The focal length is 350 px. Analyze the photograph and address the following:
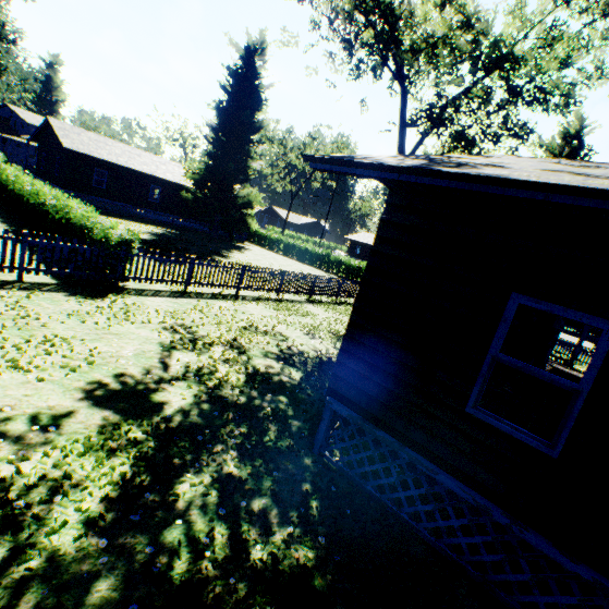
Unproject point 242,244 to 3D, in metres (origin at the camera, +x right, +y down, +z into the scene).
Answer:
(-7.01, -6.88, 40.29)

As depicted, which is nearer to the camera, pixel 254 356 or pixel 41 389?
pixel 41 389

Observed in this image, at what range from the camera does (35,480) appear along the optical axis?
4.15 metres

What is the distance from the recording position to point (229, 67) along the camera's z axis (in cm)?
3478

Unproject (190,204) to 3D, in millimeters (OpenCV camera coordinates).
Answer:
(-11212, -9922, 35058)

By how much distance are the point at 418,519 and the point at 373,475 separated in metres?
0.95

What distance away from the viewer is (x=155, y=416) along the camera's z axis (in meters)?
5.84

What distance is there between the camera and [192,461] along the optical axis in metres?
4.98

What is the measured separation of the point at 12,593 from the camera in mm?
3059

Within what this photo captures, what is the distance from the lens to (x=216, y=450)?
5420 millimetres

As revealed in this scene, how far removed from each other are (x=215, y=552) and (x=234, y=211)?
37975 mm

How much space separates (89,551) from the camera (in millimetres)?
3532

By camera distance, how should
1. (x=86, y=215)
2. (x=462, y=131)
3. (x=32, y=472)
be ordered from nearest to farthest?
(x=32, y=472) < (x=86, y=215) < (x=462, y=131)

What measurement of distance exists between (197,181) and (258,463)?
35.4 metres

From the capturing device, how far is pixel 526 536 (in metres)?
3.78

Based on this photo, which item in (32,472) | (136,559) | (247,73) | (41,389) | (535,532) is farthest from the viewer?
(247,73)

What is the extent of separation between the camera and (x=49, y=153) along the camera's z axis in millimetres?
34206

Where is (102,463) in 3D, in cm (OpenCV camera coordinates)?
(-257, 203, 459)

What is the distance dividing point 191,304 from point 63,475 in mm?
8474

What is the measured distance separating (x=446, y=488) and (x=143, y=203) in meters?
38.4

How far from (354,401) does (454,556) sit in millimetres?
2346

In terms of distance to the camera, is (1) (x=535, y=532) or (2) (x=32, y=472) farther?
(2) (x=32, y=472)

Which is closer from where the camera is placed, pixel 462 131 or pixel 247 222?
pixel 462 131
